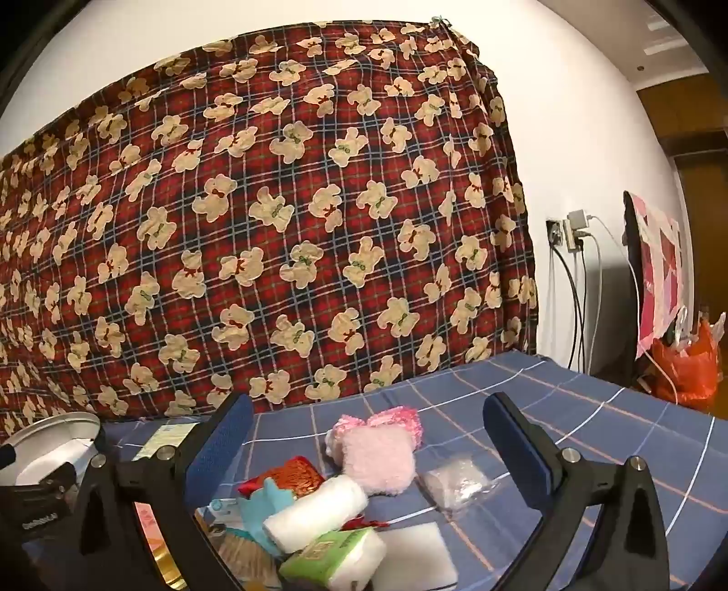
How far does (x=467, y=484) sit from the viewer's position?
0.20 meters

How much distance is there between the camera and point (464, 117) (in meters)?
0.49

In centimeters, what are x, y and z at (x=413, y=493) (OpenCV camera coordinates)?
(4.4, 17.3, 22.5)

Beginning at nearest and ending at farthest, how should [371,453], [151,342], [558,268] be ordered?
[371,453] → [151,342] → [558,268]

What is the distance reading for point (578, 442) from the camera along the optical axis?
227 millimetres

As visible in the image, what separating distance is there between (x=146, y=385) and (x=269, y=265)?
31.3cm

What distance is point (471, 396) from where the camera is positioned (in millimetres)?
410

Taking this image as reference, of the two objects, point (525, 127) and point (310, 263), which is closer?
point (310, 263)

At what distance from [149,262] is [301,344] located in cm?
29.4

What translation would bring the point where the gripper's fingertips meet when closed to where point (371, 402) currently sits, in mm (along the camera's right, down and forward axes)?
(5, 109, 314)

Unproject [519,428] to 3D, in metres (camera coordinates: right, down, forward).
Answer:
(0.050, 0.038, 0.076)

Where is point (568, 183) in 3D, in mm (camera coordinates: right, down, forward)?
(604, -392, 614)

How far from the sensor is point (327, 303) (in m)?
0.46

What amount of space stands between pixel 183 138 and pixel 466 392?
66.7 centimetres

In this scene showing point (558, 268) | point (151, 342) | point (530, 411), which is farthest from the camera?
point (558, 268)

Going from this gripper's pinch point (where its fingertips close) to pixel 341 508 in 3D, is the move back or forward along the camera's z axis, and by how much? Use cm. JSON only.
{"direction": "forward", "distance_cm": 3.9}

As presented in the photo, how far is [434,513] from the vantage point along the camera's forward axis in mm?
194

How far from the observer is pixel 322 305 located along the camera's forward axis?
45.9cm

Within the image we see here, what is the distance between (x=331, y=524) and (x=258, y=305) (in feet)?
1.11

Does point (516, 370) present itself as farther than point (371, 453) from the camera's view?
Yes

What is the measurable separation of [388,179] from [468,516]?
50.8 cm

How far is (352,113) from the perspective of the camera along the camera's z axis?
424 millimetres

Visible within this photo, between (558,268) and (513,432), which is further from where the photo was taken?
(558,268)

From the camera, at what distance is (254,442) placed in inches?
13.37

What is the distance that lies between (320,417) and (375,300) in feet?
0.71

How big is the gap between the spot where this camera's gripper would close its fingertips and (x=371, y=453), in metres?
0.14

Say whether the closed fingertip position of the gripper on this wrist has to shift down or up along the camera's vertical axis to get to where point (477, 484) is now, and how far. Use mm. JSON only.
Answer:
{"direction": "down", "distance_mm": 115}
